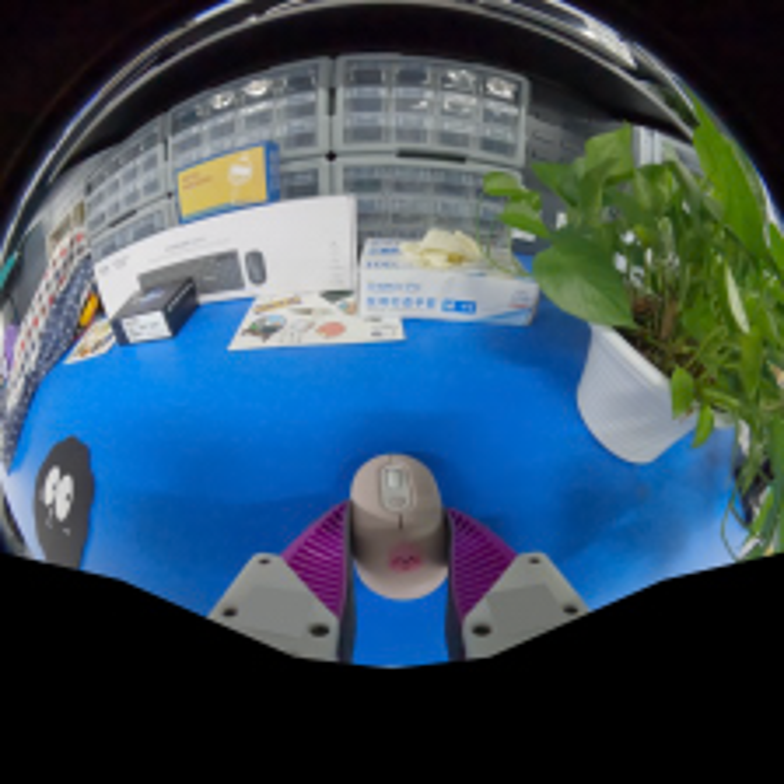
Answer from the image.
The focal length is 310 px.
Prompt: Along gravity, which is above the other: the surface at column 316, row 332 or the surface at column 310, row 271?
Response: The surface at column 310, row 271

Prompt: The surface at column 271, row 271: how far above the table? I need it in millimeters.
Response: 44 mm

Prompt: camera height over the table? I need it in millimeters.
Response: 203 mm

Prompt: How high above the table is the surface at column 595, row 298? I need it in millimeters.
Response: 135 mm

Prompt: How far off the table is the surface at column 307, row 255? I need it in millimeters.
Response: 62 mm

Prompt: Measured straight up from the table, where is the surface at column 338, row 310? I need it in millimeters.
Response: 0 mm

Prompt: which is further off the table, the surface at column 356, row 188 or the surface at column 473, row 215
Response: The surface at column 356, row 188

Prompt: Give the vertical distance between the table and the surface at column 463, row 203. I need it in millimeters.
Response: 127 mm

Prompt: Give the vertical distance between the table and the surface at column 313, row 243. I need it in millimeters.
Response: 80 mm

